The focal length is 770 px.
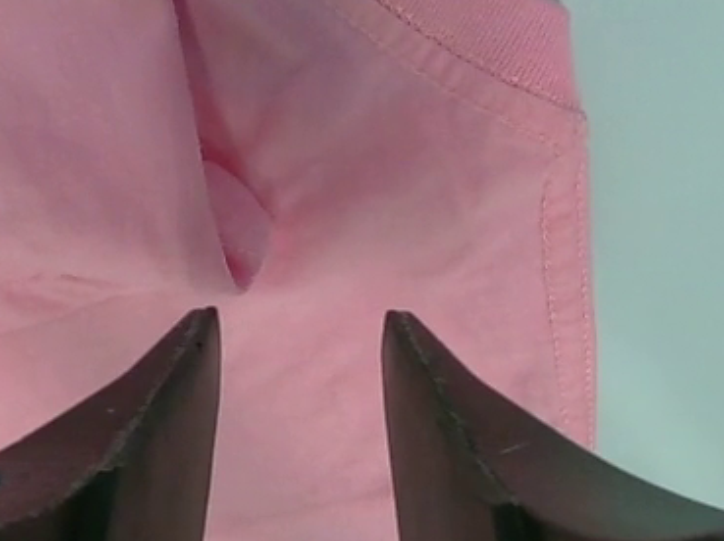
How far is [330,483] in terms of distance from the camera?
0.247 m

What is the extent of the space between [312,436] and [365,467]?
20 mm

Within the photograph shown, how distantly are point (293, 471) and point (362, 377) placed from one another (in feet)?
0.148

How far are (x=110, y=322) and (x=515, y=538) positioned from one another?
0.571 ft

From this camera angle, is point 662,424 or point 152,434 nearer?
point 152,434

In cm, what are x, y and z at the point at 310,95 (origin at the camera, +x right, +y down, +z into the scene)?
(-1.2, -4.4, 18.9)

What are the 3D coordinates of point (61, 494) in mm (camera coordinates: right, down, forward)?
(-26, 20, 64)

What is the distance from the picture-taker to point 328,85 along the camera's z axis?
188 millimetres

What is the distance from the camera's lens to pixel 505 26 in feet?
0.588

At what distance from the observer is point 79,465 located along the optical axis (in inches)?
2.87

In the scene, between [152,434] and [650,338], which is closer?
[152,434]

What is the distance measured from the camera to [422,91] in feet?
0.617

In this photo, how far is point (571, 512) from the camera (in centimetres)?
6.9

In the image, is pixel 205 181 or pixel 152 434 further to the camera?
pixel 205 181

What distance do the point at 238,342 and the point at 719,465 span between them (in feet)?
0.497

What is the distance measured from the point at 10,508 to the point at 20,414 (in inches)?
7.82

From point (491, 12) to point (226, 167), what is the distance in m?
0.074

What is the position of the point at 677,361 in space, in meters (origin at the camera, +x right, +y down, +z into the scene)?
(0.090, 0.025, 0.220)

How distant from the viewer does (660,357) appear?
0.721 feet

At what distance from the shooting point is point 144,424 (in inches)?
3.40

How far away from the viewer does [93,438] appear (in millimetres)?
81
